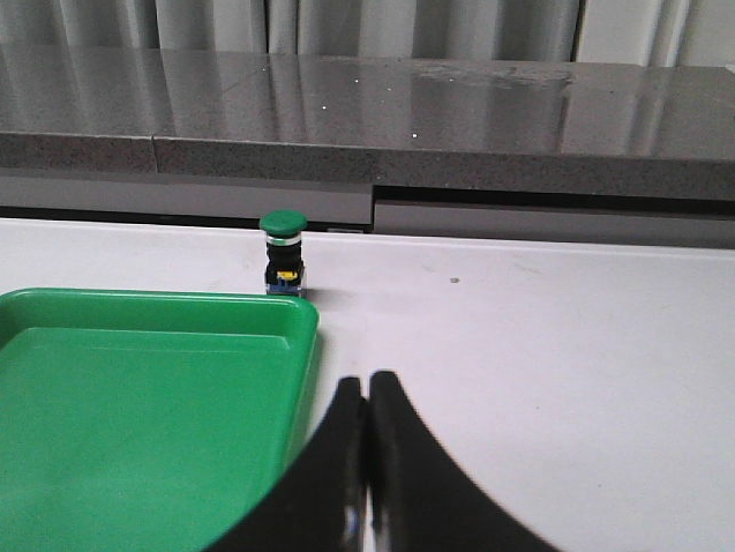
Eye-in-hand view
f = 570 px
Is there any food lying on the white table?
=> No
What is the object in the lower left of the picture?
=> A green tray
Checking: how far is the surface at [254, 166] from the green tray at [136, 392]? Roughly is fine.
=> approximately 0.27 m
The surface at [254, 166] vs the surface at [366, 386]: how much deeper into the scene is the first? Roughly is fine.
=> approximately 0.25 m
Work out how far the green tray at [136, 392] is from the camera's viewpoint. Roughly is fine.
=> approximately 0.39 m
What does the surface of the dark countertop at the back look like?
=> Shiny and speckled, like polished stone
